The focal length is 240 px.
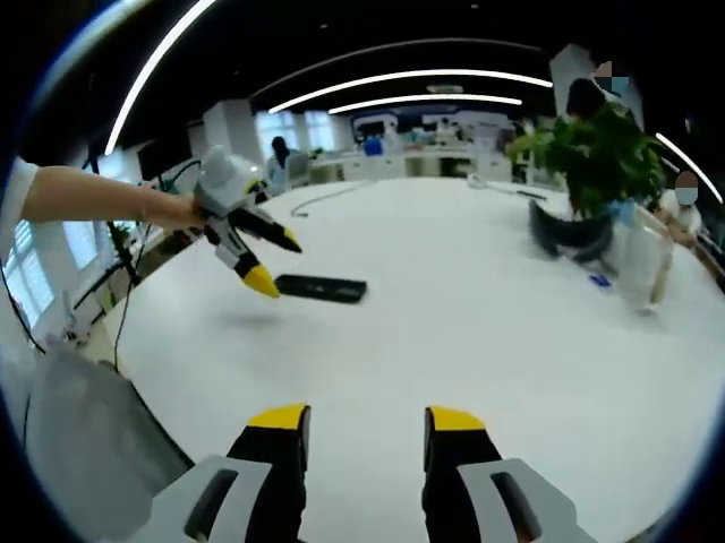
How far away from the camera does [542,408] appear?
144mm

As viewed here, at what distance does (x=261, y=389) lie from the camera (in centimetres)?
21.0

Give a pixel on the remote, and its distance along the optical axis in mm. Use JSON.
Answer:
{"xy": [320, 287], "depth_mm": 323}

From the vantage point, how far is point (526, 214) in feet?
1.646

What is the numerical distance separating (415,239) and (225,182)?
0.334m

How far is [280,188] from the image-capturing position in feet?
8.236

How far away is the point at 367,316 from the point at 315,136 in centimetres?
600.2

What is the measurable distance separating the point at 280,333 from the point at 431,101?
5640mm

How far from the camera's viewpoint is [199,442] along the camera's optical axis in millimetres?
156

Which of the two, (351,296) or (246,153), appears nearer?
(351,296)

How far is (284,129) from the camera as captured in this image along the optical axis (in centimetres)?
426.7

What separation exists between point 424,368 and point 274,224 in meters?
0.265

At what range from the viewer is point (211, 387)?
21.4cm

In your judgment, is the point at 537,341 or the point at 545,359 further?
the point at 537,341

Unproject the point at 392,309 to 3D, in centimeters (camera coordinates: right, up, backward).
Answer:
(3.4, -2.3, -28.5)

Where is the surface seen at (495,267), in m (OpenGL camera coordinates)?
(0.200, 0.035, -0.325)

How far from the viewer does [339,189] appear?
0.969 m

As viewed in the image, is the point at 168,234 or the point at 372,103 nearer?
the point at 168,234
